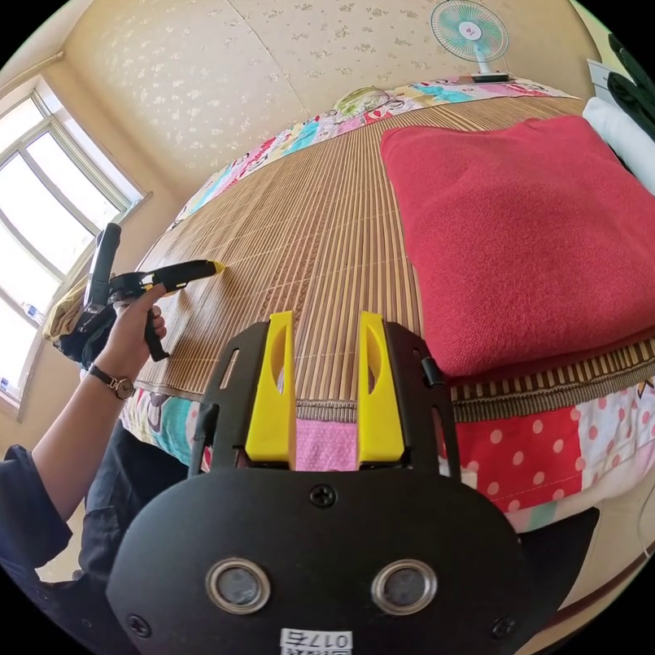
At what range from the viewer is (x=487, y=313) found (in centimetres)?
9.3

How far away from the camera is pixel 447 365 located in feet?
0.343

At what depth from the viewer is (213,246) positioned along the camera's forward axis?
53.9 cm

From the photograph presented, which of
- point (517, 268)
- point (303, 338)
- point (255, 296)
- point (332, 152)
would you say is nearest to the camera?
point (517, 268)

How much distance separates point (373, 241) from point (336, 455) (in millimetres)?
241

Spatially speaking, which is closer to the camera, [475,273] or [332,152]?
[475,273]

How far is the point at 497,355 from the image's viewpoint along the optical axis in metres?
0.088

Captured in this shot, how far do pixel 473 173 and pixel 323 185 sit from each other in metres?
0.391

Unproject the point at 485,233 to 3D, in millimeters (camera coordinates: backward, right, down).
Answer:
(-107, 92, -53)

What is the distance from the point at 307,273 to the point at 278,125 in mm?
1771

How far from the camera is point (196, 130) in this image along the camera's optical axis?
49.07 inches

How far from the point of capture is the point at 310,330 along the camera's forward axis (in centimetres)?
23.8

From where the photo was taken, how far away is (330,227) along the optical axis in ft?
1.089

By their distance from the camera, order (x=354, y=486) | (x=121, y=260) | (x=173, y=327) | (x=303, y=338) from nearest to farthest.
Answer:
(x=354, y=486)
(x=303, y=338)
(x=173, y=327)
(x=121, y=260)

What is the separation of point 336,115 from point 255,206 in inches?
40.55

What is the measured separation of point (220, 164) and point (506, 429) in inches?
92.04

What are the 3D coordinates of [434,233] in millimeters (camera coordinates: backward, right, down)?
(-135, 72, -62)

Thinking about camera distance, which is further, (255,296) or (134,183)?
(134,183)

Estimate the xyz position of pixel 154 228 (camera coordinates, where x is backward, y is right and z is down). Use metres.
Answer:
(-1.537, -1.528, -0.864)

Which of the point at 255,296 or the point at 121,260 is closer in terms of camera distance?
the point at 255,296

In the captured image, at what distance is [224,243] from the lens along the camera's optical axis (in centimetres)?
51.1

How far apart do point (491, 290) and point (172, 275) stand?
0.420m

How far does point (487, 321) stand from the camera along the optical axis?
0.092 m
